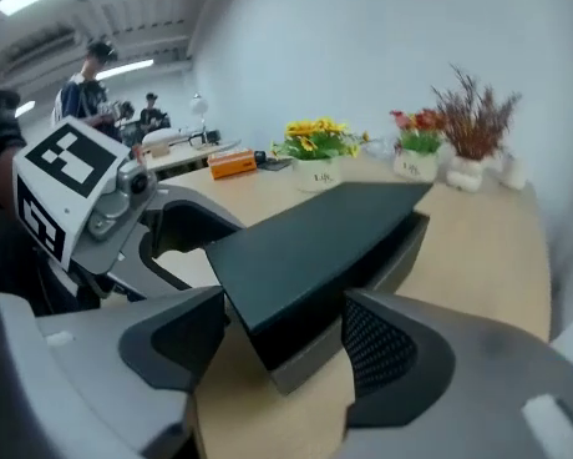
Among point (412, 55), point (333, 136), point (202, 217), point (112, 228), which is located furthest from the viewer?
point (412, 55)

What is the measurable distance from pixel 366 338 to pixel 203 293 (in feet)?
0.231

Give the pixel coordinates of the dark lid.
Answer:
[317,243]

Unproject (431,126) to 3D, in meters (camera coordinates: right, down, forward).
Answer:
(0.353, -0.234, 0.342)

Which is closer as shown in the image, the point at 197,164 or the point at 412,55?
the point at 412,55

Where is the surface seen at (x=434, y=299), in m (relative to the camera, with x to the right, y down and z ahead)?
(0.174, 0.090, 0.189)

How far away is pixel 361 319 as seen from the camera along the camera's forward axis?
75mm

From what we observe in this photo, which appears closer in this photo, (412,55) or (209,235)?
(209,235)

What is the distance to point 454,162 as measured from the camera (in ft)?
1.152

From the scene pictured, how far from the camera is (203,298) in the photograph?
0.073 meters

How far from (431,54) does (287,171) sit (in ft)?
2.391

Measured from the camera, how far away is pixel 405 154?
1.376 ft

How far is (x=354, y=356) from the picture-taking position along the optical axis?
0.083 meters

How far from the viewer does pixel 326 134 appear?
36.5 cm

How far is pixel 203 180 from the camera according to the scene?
1.973 feet

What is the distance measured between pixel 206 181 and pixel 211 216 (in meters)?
0.473

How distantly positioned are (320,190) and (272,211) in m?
0.130

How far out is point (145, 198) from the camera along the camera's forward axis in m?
0.139
